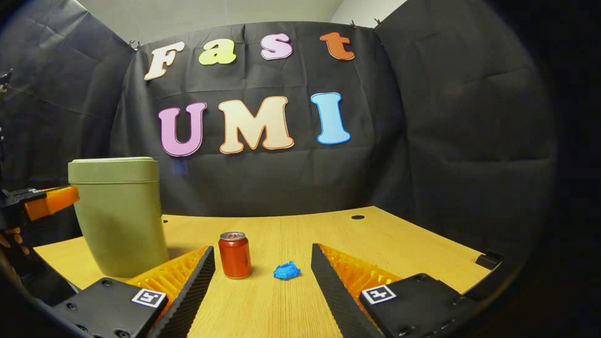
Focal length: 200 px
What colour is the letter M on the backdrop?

Pale peach with an orange edge.

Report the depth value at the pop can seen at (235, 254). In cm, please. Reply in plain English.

About 31.7 cm.

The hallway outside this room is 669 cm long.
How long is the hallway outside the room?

The hallway is 669 cm long.

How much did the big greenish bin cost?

Can't tell from the photo.

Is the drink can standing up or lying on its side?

The can is standing upright on the table.

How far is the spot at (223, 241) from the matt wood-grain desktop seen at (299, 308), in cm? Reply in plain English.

About 18.8 cm.

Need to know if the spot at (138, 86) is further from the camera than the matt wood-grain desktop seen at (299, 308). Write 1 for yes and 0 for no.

1

